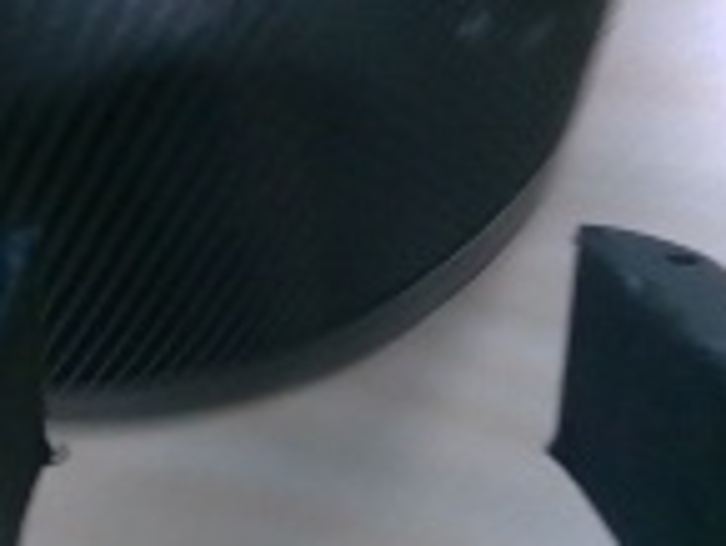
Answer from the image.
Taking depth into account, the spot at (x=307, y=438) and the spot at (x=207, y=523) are twenty-one millimetres apart.
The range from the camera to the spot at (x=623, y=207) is one hundred ninety-nine millimetres.
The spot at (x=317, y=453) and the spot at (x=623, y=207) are seventy-one millimetres apart.
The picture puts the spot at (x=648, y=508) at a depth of ninety-one millimetres.
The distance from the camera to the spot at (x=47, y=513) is one hundred sixty-eight millimetres.
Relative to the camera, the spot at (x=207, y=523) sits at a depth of one hundred sixty-seven millimetres.
